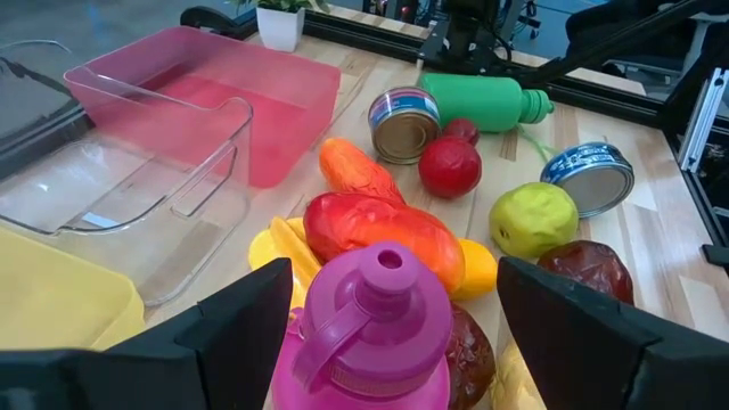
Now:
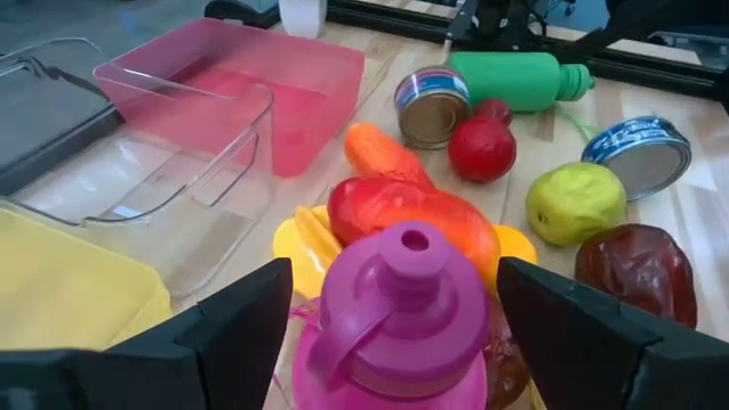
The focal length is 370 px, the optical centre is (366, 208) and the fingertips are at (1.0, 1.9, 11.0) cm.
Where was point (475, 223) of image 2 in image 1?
[442, 239]
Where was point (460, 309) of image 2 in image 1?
[428, 319]
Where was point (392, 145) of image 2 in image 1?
[365, 160]
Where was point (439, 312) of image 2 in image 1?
[409, 322]
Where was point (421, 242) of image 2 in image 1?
[395, 261]
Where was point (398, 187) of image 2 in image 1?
[371, 203]
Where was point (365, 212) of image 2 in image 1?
[340, 226]
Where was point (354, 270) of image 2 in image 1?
[335, 283]
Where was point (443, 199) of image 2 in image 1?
[413, 216]
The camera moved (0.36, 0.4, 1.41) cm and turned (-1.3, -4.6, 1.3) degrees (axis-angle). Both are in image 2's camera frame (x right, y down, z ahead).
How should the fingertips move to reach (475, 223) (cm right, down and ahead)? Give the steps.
In image 1: (442, 239)
Lens distortion: small
Without the rotation = (442, 239) rotated by (1.3, 4.6, -1.3) degrees = (474, 229)
Parallax in y = 229 − 223 = 6 px, too small to triangulate
Depth ≈ 23.3 cm
Right of the camera = (x − centre x) × depth ÷ focal length = (475 − 366) × 23.3 ÷ 370 = 6.9 cm
Down from the camera = (y − centre y) × depth ÷ focal length = (223 − 208) × 23.3 ÷ 370 = 0.9 cm
Offset = (right, down, depth) − fingertips = (6.9, 0.9, 23.3) − (1.0, 1.9, 11.0) = (5.9, -1.0, 12.3) cm
Between the fingers? no
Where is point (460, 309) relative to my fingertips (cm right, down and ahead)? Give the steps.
In image 1: (428, 319)
Lens distortion: small
Without the rotation = (428, 319) rotated by (1.3, 4.6, -1.3) degrees = (461, 310)
Parallax in x = 461 − 460 = 1 px, too small to triangulate
Depth ≈ 9.5 cm
Right of the camera = (x − centre x) × depth ÷ focal length = (460 − 366) × 9.5 ÷ 370 = 2.4 cm
Down from the camera = (y − centre y) × depth ÷ focal length = (309 − 208) × 9.5 ÷ 370 = 2.6 cm
Offset = (right, down, depth) − fingertips = (2.4, 2.6, 9.5) − (1.0, 1.9, 11.0) = (1.4, 0.7, -1.5) cm
Between the fingers? yes
